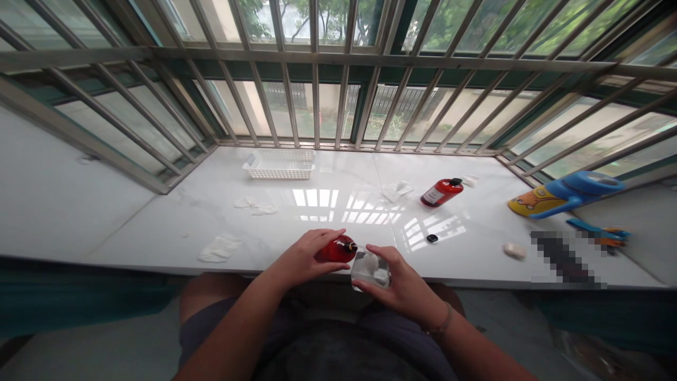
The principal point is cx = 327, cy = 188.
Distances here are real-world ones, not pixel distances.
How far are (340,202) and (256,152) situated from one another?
0.968 m

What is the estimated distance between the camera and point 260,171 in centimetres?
62.1

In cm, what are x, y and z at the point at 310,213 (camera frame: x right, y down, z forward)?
(-16.7, 32.2, 159.5)

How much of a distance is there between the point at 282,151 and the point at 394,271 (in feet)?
2.151

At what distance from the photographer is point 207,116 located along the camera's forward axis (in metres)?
0.733

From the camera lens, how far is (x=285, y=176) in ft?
2.058

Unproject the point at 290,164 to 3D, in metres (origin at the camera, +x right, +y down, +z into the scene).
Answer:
(-0.161, -0.134, 0.704)

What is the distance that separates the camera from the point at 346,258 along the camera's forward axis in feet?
1.104

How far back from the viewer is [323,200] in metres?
1.304

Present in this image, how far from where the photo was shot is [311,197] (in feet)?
4.272

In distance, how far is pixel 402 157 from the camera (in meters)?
0.834

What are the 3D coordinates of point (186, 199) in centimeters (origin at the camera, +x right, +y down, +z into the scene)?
(-49.5, 5.4, 57.2)

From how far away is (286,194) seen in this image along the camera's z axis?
1289 millimetres

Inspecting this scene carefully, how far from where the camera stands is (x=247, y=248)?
0.441 meters
